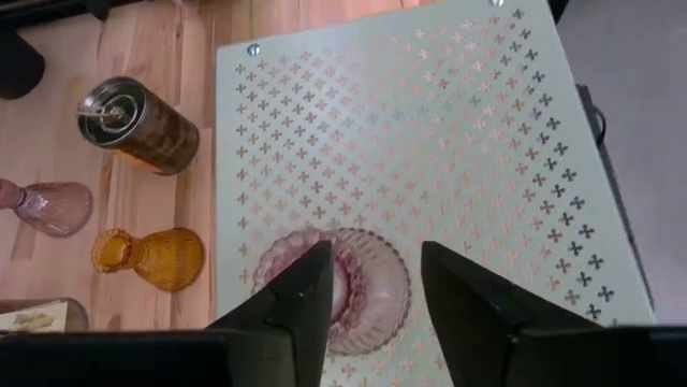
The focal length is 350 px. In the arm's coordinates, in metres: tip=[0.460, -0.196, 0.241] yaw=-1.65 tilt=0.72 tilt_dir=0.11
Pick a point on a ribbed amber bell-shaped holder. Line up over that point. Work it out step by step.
Ribbed amber bell-shaped holder: pixel (163, 256)
Where the gripper would land: (397, 284)
Error right in the image ≈ -0.231 m
Error up in the image ≈ 0.042 m
Image right, in the arm's axes = (cos(yaw), sin(yaw)) = (cos(-1.65), sin(-1.65)) = (-0.079, -0.997)
Image up, in the arm's axes = (-sin(yaw), cos(yaw)) = (0.997, -0.079)
Move = error right · image right + error up · image up = -0.231 · (-0.079, -0.997) + 0.042 · (0.997, -0.079) = (0.060, 0.227) m
Target = tip + move = (0.460, -0.196) + (0.060, 0.227) = (0.520, 0.031) m
Distance to move = √(0.060² + 0.227²) = 0.235 m
Lined up before the move (within 0.02 m)? 0.235 ≥ 0.02, so no
